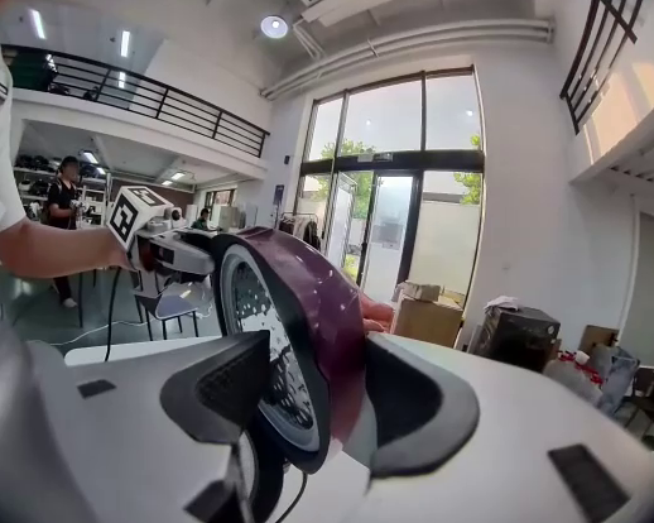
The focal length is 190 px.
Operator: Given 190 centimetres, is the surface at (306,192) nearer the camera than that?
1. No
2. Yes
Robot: 1
